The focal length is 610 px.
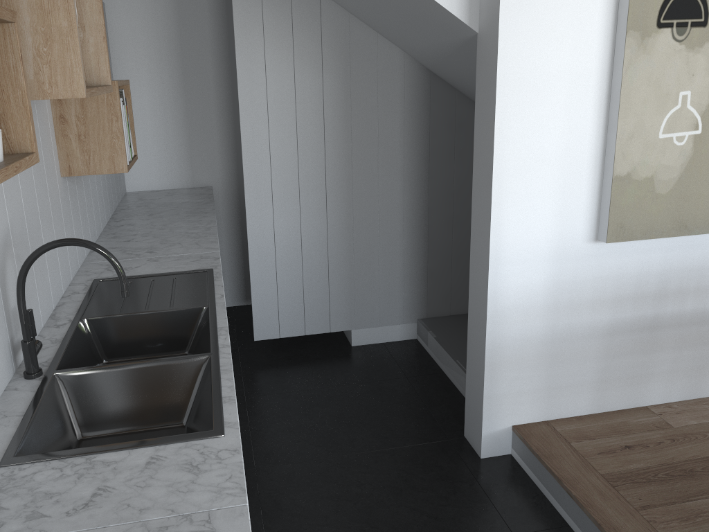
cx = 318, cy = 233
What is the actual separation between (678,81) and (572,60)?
42 cm

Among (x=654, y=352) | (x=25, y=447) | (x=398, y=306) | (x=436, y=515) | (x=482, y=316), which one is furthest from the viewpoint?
(x=398, y=306)

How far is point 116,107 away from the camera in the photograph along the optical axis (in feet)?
7.49

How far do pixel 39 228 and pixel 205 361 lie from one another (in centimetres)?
76

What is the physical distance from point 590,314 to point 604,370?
285 mm

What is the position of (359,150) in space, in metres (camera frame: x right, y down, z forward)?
(0.22, -0.46, 3.43)

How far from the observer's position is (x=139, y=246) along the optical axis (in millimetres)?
2777

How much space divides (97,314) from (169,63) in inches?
93.9

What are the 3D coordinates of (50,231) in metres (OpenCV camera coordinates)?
(-0.92, -0.01, 2.09)

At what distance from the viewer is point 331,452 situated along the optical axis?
2706mm

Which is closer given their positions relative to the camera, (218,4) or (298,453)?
(298,453)

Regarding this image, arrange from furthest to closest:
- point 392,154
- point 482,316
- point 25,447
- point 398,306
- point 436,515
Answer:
point 398,306
point 392,154
point 482,316
point 436,515
point 25,447

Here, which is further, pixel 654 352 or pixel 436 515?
pixel 654 352

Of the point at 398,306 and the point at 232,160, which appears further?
the point at 232,160

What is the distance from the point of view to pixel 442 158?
3.54m

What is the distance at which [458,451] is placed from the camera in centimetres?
268

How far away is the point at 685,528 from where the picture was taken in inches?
79.1

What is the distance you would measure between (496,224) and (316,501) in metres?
1.29

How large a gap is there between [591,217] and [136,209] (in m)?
2.42

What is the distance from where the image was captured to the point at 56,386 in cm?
159

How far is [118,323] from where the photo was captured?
78.8 inches

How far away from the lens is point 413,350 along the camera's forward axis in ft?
12.0

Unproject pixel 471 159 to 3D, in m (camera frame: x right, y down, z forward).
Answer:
(0.89, -0.43, 3.57)
